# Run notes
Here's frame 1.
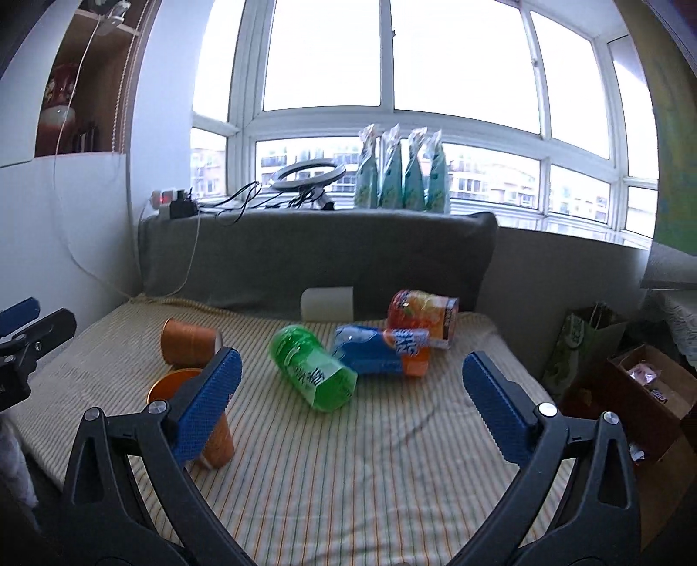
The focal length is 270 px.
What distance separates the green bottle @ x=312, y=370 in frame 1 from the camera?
Around 279 millimeters.
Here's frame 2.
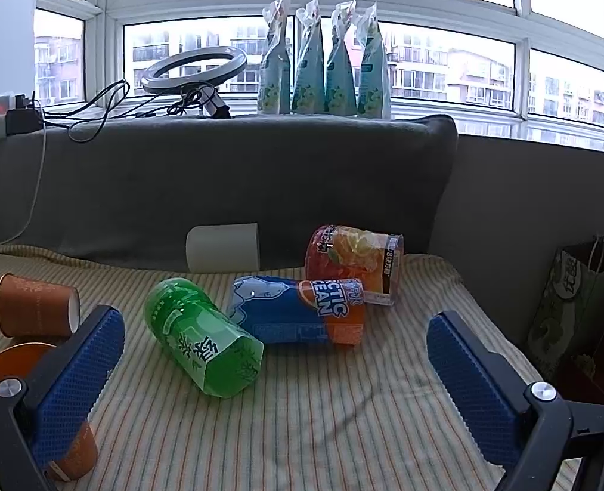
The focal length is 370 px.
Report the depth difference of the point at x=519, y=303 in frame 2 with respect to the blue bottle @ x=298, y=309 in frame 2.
Around 310 millimeters deeper.
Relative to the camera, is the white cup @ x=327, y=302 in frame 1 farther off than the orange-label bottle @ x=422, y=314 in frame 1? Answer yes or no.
Yes
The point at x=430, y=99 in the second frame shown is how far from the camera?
That's 1255 millimeters.
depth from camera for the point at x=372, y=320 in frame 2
That's 394 millimeters.
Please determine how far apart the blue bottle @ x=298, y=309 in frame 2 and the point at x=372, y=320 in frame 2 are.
Approximately 105 millimeters.
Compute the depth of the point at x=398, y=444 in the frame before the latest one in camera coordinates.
Roughly 234 millimeters.
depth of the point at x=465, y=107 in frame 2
Looks like 1254 millimeters.
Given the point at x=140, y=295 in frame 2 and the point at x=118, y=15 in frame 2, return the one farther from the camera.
the point at x=118, y=15 in frame 2
